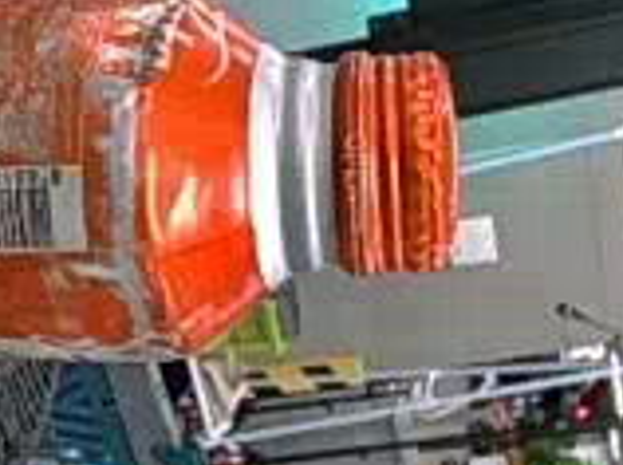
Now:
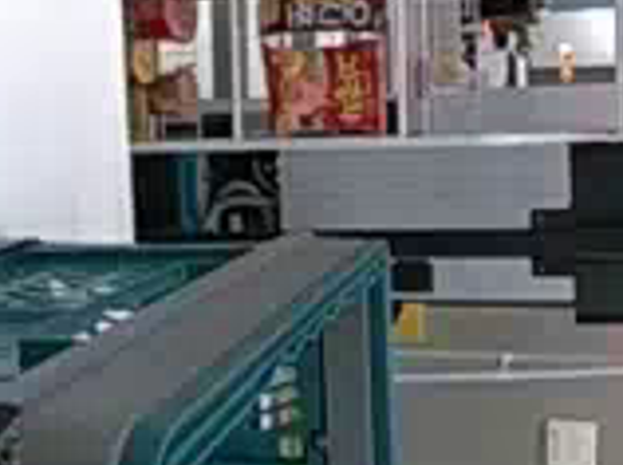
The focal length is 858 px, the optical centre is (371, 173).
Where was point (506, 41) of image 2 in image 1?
out of view
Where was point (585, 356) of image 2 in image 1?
[464, 154]
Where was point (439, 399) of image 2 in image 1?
hidden
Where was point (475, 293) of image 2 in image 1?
hidden
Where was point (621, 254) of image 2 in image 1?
[461, 45]
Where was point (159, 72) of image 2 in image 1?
out of view
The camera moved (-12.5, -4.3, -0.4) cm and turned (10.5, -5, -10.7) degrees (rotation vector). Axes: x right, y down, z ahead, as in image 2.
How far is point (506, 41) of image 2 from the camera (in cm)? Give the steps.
Same point in image 1: out of view, so can't triangulate
Depth by eye ≈ 806.3 cm
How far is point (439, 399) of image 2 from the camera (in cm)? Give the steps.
Same point in image 1: hidden, so can't triangulate
Depth by eye ≈ 224.9 cm
